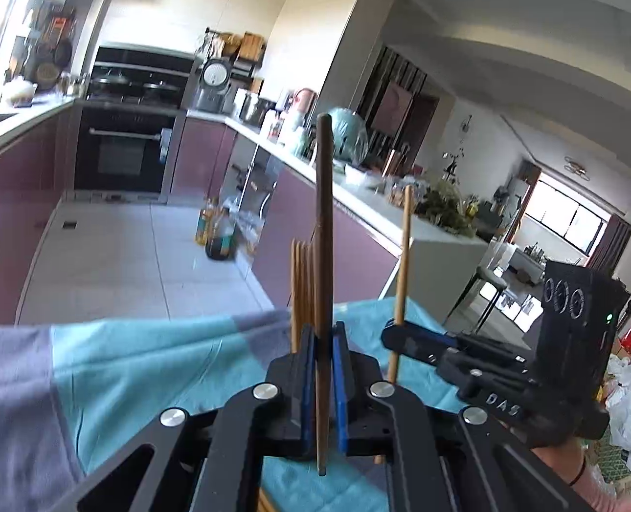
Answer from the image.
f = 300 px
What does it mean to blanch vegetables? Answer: Boil briefly, then cool in ice water
What is the distance between the camera and point [517, 267]? Round it. Don't use digits. Answer: four hundred twelve centimetres
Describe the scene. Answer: A black gripper holds a dark wooden stick upright above a teal and purple-grey cloth, with lighter wooden sticks behind it. Beyond is a kitchen with purple cabinets, pale counters and a built-in oven. To the right, another black device is held by a hand, and a bright window is in the background.
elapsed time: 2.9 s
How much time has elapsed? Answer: 2.9 s
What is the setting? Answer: It is a home kitchen that opens onto another room.
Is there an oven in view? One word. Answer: Yes
distance camera point [447, 225]
Round it. Don't use digits. Answer: one hundred seven centimetres
Depth of point [306, 161] from the viewer? Round it. Don't use digits. Answer: one hundred twenty-nine centimetres
For this image, determine the depth of the teal cloth seen at [122, 369]. Round it. Don't use digits. Answer: twenty-six centimetres
